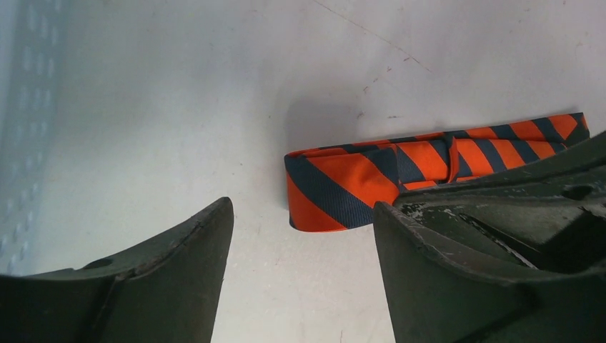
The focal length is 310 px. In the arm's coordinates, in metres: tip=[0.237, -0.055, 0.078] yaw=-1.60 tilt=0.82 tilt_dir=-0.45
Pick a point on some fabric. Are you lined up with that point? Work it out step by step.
Fabric: pixel (346, 176)
Going straight down, the gripper lands at: (259, 183)
Offset right in the image: about 0.041 m
Offset up in the image: about 0.009 m
Image right, in the arm's axes = (cos(yaw), sin(yaw)) = (cos(-1.60), sin(-1.60)) = (-0.029, -1.000)
Image up, in the arm's axes = (-sin(yaw), cos(yaw)) = (1.000, -0.029)
Move = offset right * image right + offset up * image up = 0.041 * (-0.029, -1.000) + 0.009 * (1.000, -0.029) = (0.008, -0.041) m
Goal = tip + move = (0.237, -0.055) + (0.008, -0.041) = (0.245, -0.096) m
Distance to move = sqrt(0.008^2 + (-0.041)^2) = 0.042 m
Lined up (within 0.02 m)? 0.042 >= 0.02, so no
